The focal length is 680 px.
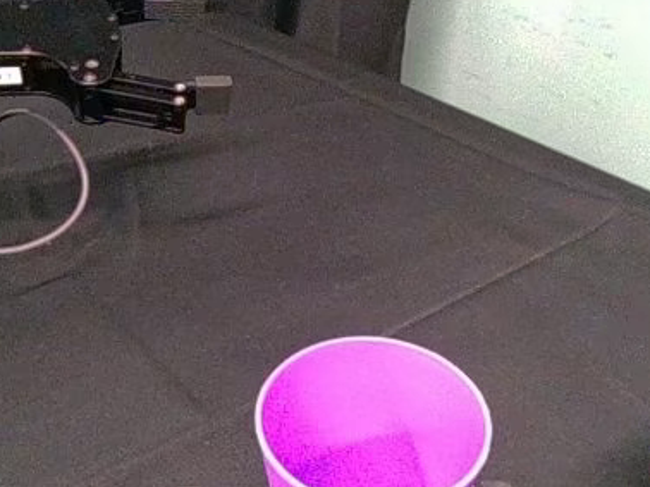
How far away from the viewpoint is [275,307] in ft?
1.161

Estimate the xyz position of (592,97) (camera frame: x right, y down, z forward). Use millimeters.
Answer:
(298, -162, 779)

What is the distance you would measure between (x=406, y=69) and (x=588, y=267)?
0.685 metres

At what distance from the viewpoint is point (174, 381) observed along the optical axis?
1.001ft

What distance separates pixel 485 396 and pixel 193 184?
0.255 m

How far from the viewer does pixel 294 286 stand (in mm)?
369

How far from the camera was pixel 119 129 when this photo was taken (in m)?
0.539

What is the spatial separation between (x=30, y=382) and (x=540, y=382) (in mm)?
235

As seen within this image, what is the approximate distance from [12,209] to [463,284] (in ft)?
0.943

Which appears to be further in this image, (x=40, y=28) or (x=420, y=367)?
(x=40, y=28)

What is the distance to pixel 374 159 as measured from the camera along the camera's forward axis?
0.503 m

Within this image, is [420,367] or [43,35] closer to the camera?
[420,367]

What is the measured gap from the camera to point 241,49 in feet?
2.356

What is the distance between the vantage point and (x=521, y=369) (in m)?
0.319

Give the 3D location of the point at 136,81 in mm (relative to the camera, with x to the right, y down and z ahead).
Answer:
(-90, -77, 326)

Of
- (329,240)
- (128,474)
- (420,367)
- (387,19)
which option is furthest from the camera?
(387,19)

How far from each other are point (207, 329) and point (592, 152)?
0.609 m

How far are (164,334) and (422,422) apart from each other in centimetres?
16.3

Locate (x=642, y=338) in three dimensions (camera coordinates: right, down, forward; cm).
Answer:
(15.8, 4.7, 34.0)

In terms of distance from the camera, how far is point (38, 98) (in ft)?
1.929

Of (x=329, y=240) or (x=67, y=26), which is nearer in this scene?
(x=67, y=26)

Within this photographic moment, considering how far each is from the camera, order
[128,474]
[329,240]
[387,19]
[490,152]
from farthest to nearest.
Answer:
[387,19], [490,152], [329,240], [128,474]

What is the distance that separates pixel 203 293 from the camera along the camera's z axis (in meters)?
0.362
